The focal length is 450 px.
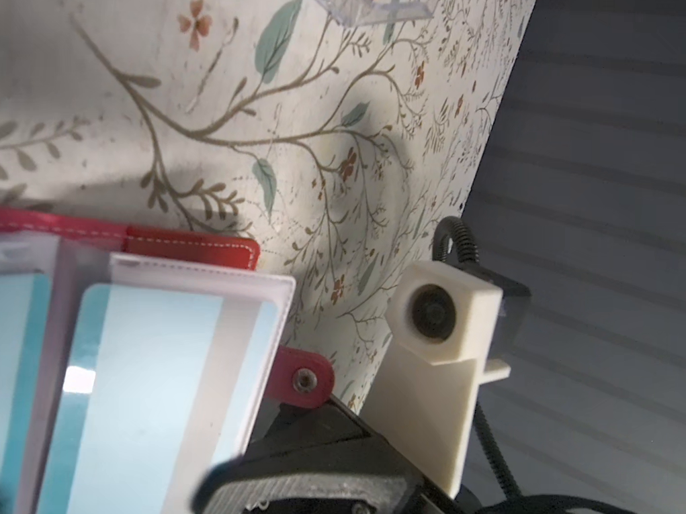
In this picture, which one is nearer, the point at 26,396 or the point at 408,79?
the point at 26,396

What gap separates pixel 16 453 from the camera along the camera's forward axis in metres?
0.079

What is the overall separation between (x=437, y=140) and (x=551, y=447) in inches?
18.41

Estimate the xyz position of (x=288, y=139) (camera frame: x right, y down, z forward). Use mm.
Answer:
(-21, -40, 169)

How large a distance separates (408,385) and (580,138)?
0.529 m

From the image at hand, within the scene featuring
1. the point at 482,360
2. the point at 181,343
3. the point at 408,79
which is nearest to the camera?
the point at 181,343

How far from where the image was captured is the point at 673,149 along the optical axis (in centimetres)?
60.1

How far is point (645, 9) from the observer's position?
1.977 feet

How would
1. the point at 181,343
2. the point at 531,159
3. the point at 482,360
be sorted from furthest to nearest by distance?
the point at 531,159 → the point at 482,360 → the point at 181,343

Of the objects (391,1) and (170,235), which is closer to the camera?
(170,235)

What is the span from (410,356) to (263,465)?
8.0cm

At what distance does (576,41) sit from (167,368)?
0.659 metres

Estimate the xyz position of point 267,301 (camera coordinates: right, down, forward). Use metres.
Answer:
(-0.022, 0.012, 0.125)

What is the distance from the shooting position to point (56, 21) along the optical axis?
0.254ft

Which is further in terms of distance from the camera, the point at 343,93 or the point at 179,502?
the point at 343,93

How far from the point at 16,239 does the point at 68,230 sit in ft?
0.045

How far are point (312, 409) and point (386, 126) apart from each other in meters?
0.152

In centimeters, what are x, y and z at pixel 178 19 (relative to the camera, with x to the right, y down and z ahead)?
(-4.0, -5.3, 10.5)

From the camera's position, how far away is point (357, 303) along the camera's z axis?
1.060ft

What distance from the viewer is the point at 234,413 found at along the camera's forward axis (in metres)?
0.128

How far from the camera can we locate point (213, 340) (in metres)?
0.114

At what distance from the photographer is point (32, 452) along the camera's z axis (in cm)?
8.3

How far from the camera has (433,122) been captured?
1.157 ft
